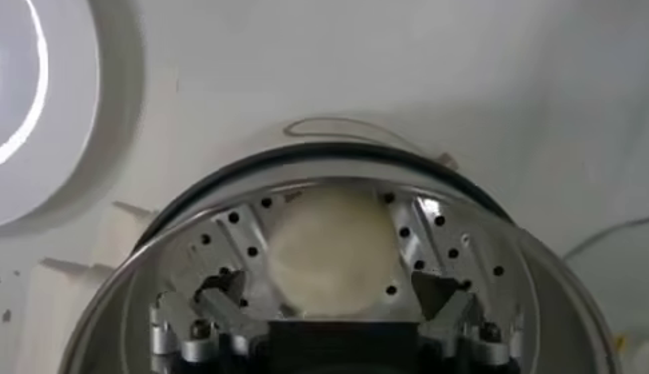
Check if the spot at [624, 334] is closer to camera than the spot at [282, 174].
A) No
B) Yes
A) No
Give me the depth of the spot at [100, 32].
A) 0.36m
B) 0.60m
A) 0.36m
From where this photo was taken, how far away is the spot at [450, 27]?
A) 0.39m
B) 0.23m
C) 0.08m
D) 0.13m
A) 0.39m
